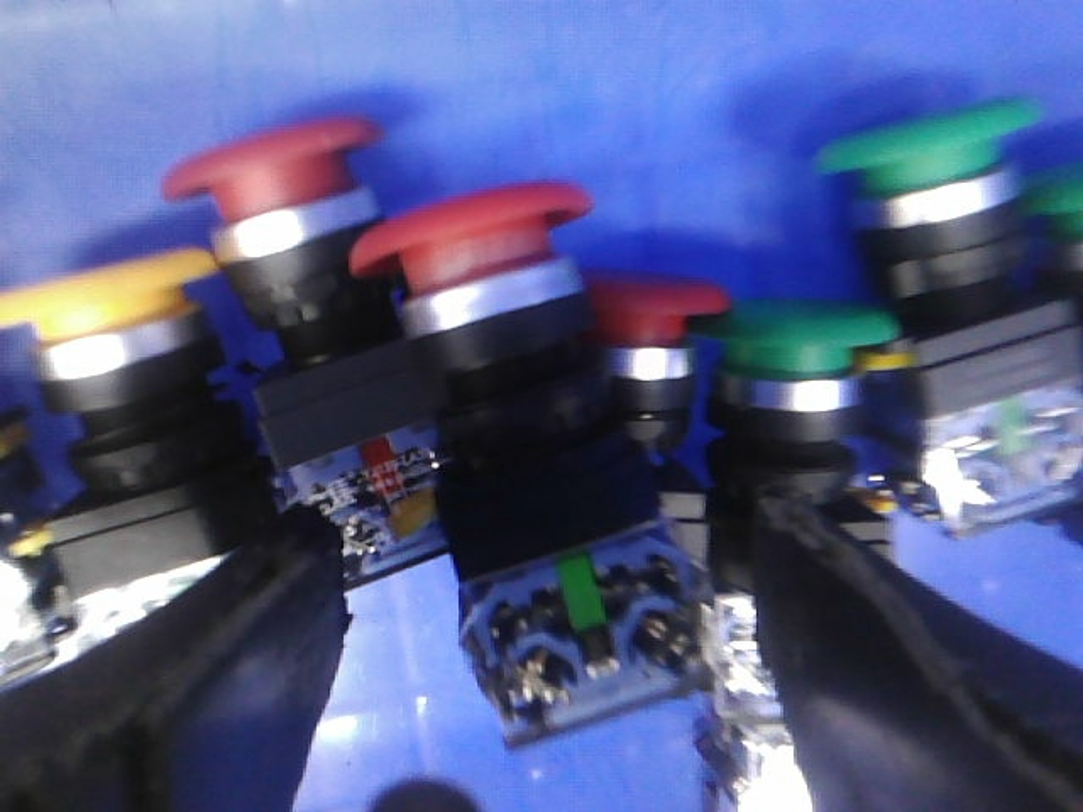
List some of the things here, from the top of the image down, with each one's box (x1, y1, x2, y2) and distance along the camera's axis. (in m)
1. green push button switch: [817, 98, 1041, 198], 0.146 m
2. red push button switch: [162, 117, 382, 223], 0.132 m
3. red push button switch: [350, 181, 592, 296], 0.119 m
4. yellow push button switch: [0, 249, 217, 343], 0.128 m
5. red push button switch: [587, 272, 729, 347], 0.140 m
6. green push button switch: [694, 299, 900, 381], 0.144 m
7. green push button switch: [557, 553, 607, 633], 0.119 m

